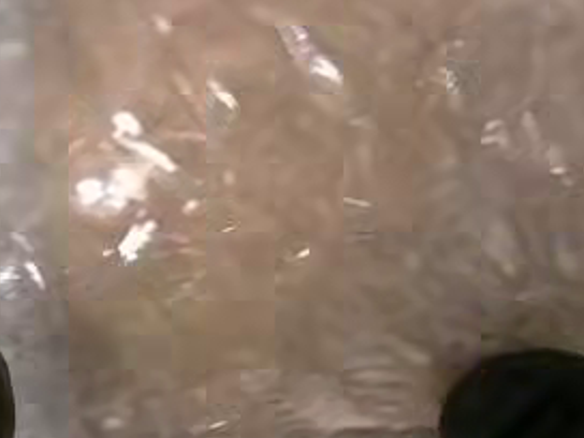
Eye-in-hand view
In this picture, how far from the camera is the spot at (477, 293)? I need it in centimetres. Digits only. 9.9
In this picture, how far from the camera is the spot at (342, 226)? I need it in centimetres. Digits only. 9.6
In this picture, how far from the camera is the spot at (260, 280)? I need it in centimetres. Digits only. 9.8
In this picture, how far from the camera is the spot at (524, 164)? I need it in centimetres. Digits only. 9.6
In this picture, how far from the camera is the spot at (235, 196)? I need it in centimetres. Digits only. 9.4
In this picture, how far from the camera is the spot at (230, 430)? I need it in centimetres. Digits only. 11.1
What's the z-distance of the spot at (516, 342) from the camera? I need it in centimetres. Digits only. 10.1
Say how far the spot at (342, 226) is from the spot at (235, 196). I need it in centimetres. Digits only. 1.2
